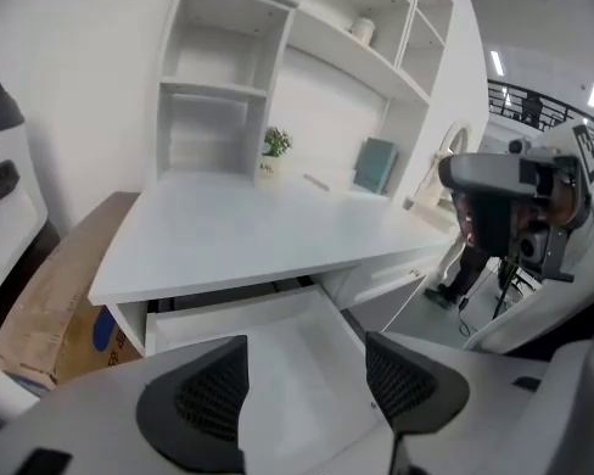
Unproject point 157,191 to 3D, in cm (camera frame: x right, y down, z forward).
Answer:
(-32.5, -10.9, 37.2)

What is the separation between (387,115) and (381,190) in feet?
1.360

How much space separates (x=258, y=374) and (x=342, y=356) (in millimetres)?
162

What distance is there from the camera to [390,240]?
0.431 metres

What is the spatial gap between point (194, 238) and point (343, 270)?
0.901 feet

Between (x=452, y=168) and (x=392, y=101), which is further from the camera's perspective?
(x=392, y=101)

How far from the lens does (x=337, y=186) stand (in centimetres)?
74.1

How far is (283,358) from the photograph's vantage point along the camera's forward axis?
1.033ft

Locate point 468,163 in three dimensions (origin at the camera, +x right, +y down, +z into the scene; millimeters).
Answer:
(126, -57, 101)

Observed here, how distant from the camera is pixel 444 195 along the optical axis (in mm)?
1348

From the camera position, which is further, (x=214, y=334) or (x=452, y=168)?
(x=214, y=334)

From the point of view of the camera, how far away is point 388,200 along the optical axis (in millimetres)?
859

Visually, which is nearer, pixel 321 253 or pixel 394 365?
pixel 394 365

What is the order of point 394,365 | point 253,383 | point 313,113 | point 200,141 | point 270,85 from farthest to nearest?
point 313,113, point 200,141, point 270,85, point 253,383, point 394,365

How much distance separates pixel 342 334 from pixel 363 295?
133 millimetres

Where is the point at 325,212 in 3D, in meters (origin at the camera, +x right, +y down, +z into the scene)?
(0.076, -0.067, 0.484)

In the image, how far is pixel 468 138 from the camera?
1.234 m

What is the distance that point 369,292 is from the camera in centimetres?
43.4

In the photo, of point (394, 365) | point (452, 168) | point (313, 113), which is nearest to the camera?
point (394, 365)

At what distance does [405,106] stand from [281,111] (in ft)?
2.003

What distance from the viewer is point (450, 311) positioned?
4.186ft

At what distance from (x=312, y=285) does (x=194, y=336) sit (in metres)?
0.263

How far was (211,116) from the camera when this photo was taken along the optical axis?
552mm
